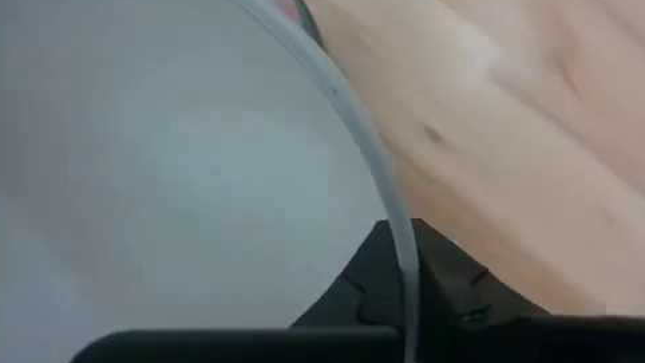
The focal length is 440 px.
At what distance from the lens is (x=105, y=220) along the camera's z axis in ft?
0.49

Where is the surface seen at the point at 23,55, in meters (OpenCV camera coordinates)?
(-0.086, -0.036, 0.128)

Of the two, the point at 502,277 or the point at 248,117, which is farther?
the point at 502,277

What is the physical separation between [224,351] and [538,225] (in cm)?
28.6

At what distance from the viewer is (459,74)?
0.945 feet

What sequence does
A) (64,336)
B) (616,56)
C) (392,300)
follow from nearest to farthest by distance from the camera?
(392,300), (64,336), (616,56)

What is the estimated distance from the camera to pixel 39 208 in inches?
5.89

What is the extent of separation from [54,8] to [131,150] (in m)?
0.04

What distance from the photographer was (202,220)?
0.14 meters

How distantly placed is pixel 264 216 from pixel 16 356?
0.10m

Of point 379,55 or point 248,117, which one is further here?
point 379,55

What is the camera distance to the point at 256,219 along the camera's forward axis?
0.441 ft

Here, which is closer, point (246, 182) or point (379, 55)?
point (246, 182)

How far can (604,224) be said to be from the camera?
0.871 ft

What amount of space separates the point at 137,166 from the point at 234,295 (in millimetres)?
51

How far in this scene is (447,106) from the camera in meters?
0.29

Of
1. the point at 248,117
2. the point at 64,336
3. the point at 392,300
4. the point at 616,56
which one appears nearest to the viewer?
the point at 392,300

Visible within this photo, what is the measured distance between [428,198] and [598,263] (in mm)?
115

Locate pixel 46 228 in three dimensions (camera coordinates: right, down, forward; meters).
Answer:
(-0.092, 0.016, 0.151)

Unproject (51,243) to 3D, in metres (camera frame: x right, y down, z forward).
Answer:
(-0.091, 0.021, 0.152)

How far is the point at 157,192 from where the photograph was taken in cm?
14.2

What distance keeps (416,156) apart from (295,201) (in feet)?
0.63

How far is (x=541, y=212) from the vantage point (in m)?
0.28
